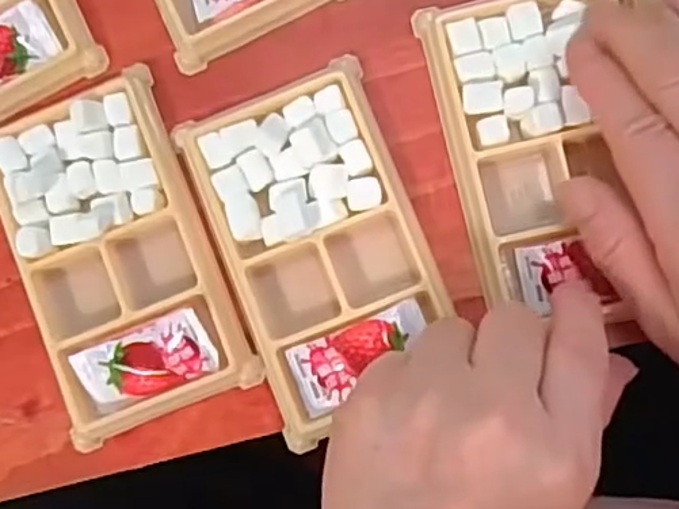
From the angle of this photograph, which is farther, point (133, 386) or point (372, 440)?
point (133, 386)

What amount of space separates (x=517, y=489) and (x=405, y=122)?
155 millimetres

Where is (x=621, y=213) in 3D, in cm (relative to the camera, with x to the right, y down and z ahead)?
(9.7, -1.4, 28.6)

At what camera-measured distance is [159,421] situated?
32.8 cm

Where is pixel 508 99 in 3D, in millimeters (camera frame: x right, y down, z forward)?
(65, -60, 320)

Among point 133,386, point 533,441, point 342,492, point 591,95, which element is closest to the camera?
point 533,441

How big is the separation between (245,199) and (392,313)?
73 mm

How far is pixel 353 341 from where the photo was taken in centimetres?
31.7

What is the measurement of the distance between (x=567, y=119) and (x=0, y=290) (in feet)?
0.783

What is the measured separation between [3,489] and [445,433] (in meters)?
0.198

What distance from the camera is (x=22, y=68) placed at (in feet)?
1.110

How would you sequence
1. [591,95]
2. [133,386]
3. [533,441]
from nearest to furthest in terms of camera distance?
[533,441]
[591,95]
[133,386]

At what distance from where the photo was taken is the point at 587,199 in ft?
0.965

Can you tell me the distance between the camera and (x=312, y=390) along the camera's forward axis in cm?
32.1

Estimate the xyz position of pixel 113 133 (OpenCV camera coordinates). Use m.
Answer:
(-0.091, -0.049, 0.331)

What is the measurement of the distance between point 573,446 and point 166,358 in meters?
0.157

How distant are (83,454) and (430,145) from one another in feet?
0.611

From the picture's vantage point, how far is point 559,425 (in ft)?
0.798

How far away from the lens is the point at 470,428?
0.240 m

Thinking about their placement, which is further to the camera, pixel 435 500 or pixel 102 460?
pixel 102 460

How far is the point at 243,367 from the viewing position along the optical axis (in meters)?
0.322

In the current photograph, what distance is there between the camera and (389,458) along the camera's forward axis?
0.253 m

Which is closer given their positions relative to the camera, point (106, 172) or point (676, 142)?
point (676, 142)
